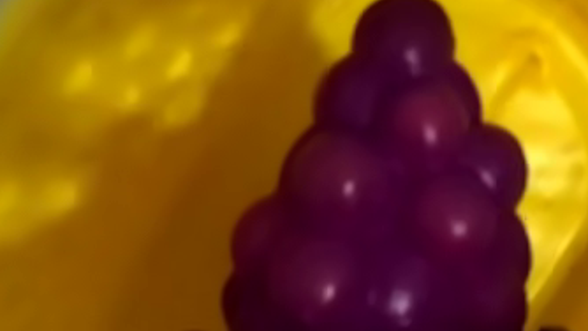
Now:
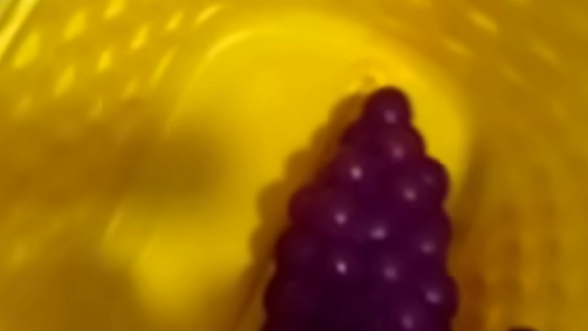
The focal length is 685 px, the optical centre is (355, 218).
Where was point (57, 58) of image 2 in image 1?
[140, 9]
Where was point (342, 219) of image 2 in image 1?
moved
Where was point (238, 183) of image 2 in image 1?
hidden
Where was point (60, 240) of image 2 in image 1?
[119, 215]
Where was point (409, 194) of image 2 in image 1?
moved
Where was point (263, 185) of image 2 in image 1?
hidden
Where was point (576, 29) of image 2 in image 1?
out of view
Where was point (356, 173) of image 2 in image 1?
moved
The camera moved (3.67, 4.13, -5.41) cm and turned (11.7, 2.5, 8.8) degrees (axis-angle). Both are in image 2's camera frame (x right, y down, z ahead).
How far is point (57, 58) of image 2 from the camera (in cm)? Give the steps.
In image 1: (140, 9)
Lens distortion: too large to triangulate
Depth by eye ≈ 19.5 cm
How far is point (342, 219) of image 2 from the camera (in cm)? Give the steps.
In image 1: it moved, so can't triangulate
Depth by eye ≈ 22.1 cm
